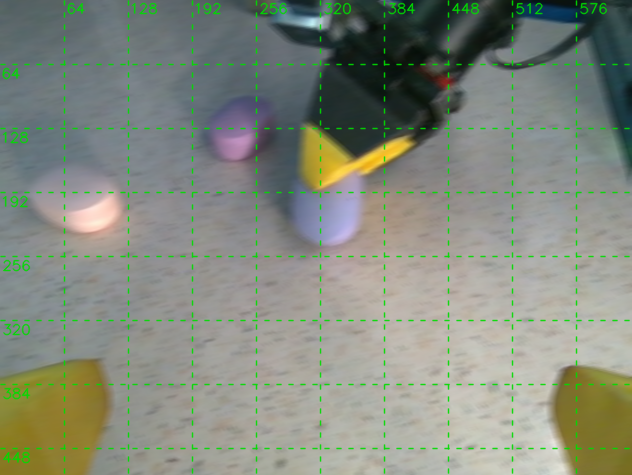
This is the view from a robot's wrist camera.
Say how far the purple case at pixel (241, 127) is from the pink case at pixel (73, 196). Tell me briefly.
Somewhere around 12.1 cm.
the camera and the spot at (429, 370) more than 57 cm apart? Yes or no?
No.
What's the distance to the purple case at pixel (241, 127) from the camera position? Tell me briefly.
32.5 cm.
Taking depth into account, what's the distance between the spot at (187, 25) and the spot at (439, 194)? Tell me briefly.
36.4 cm
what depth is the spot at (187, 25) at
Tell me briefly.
49.9 cm.
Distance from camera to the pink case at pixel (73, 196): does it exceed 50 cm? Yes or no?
No.
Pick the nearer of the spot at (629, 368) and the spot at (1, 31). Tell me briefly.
Going with the spot at (629, 368).
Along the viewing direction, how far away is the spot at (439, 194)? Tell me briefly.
Estimated at 31.5 cm.
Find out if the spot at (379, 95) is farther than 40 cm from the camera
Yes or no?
No.
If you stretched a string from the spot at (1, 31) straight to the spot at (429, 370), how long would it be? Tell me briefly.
Roughly 56.6 cm.
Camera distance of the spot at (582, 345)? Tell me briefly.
It's 23.7 cm away.
